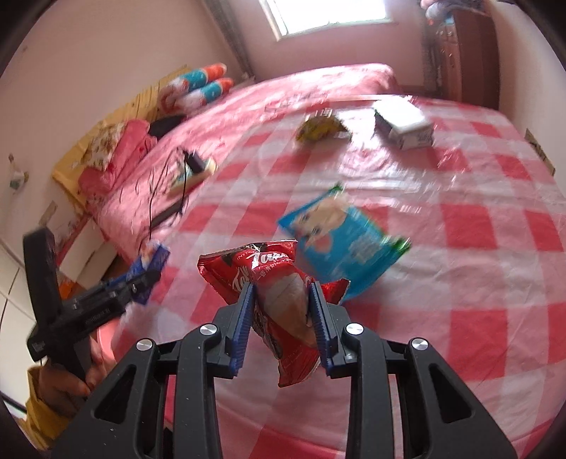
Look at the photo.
the light blue packet at (343, 240) distance from lens	15.9 cm.
the spot at pixel (273, 206) distance from lens	26.2 cm.
the red snack wrapper at (268, 275) distance from lens	11.0 cm.
the spot at pixel (383, 189) distance from lens	21.8 cm.
